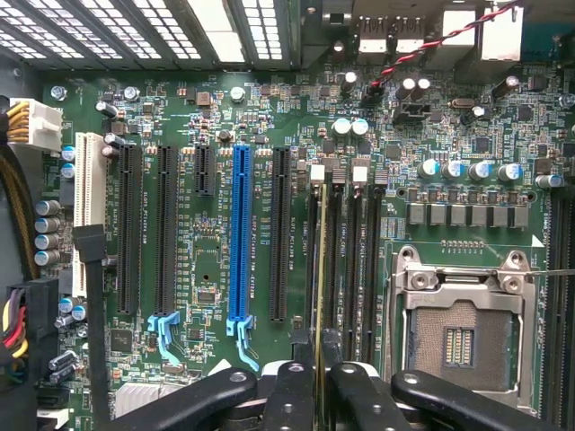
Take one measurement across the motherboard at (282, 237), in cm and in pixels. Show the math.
True size: about 26.4 cm
Edge pixels: (60, 237), (549, 237)
Size in the image = 549 - 60 = 489 px
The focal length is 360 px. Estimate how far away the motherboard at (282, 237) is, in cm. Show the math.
Distance from the camera = focal length * true size / size in the image = 360 * 26.4 / 489 = 19.4 cm
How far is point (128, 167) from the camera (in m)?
0.184
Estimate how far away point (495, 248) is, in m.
0.183
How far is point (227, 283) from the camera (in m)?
0.192
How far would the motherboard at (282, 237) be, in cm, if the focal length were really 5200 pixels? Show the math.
Distance from the camera = focal length * true size / size in the image = 5200 * 26.4 / 489 = 280.7 cm
